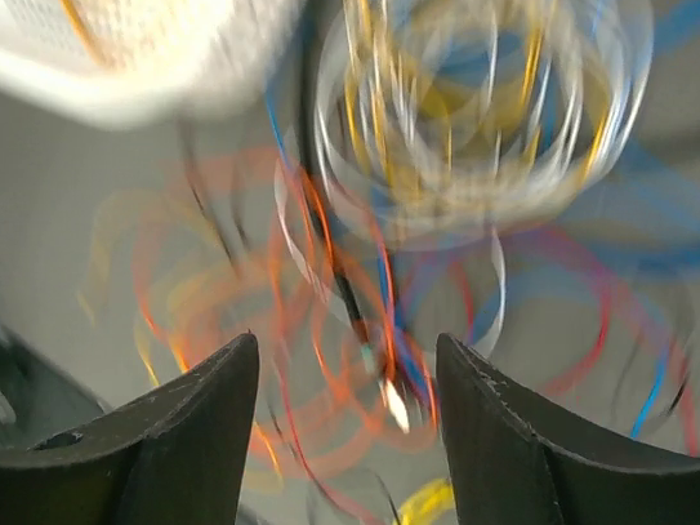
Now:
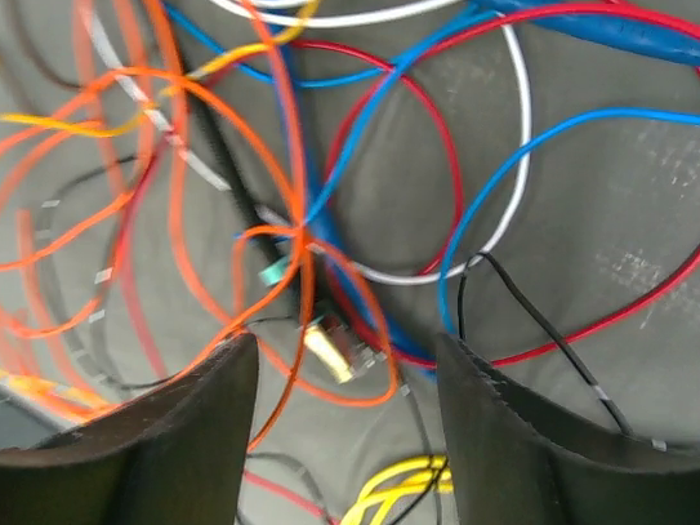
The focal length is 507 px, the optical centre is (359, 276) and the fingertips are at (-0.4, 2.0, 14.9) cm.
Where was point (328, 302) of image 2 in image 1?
[399, 374]
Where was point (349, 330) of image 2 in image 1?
[410, 393]
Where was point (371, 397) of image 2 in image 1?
[421, 443]
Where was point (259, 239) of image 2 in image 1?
[358, 327]
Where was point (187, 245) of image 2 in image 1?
[317, 339]
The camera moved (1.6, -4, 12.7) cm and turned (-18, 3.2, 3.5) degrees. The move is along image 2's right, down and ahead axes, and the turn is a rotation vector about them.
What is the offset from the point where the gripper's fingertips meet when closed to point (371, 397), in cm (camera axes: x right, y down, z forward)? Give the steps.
In image 1: (421, 443)
Lens distortion: small
With the camera's turn undone = (421, 443) rotated by (18, -3.2, -3.5) degrees = (395, 275)
Parallax in y = 275 − 397 = -122 px
Pixels from centre = 275 − 276 = -1 px
Depth = (focal length × move down − pixels from centre × move ahead) / parallax = (507 × (-4) − (-1) × 12.7) / (-122) = (-2028 − (-12.7)) / (-122) = -2015.3 / (-122) = 16.5 cm
Right of the camera = (x − centre x) × depth / focal length = (371 − 359) × 16.5 / 507 = 0.4 cm
Down from the camera = (y − centre y) × depth / focal length = (397 − 276) × 16.5 / 507 = 3.9 cm
Offset = (right, down, depth) − fingertips = (0.4, 3.9, 16.5) − (-0.4, 2.0, 14.9) = (0.8, 1.9, 1.6) cm
Between the fingers? no
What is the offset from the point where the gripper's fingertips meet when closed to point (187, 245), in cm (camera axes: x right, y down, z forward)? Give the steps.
In image 1: (317, 339)
Lens distortion: small
With the camera's turn undone = (317, 339) rotated by (18, -3.2, -3.5) degrees = (287, 182)
Parallax in x = 287 − 187 = 100 px
Pixels from centre = 287 − 359 = -72 px
Depth = (focal length × move right − pixels from centre × move ahead) / parallax = (507 × 1.6 − (-72) × 12.7) / 100 = (811.2 − (-914.4)) / 100 = 1725.6 / 100 = 17.3 cm
Right of the camera = (x − centre x) × depth / focal length = (187 − 359) × 17.3 / 507 = -5.9 cm
Down from the camera = (y − centre y) × depth / focal length = (245 − 276) × 17.3 / 507 = -1.1 cm
Offset = (right, down, depth) − fingertips = (-5.9, -1.1, 17.3) − (-0.4, 2.0, 14.9) = (-5.5, -3.1, 2.4) cm
Between the fingers? no
